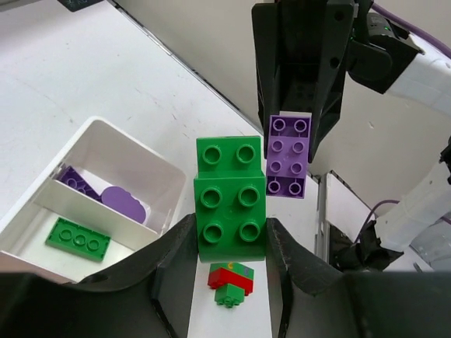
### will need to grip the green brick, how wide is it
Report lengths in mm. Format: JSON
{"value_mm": 33}

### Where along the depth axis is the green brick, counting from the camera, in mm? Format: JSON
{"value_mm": 144}

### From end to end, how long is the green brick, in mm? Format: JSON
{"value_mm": 61}

